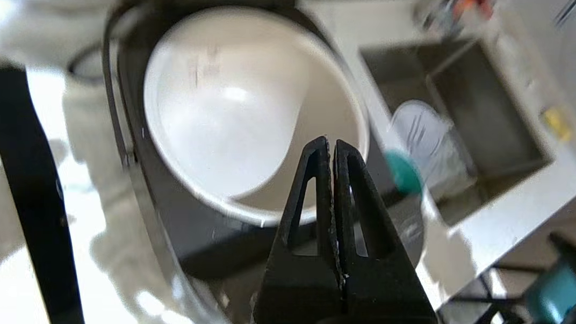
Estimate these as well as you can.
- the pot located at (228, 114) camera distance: 0.485 m
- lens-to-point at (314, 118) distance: 0.480 m
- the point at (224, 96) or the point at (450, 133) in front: the point at (224, 96)
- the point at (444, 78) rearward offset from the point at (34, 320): 0.745 m
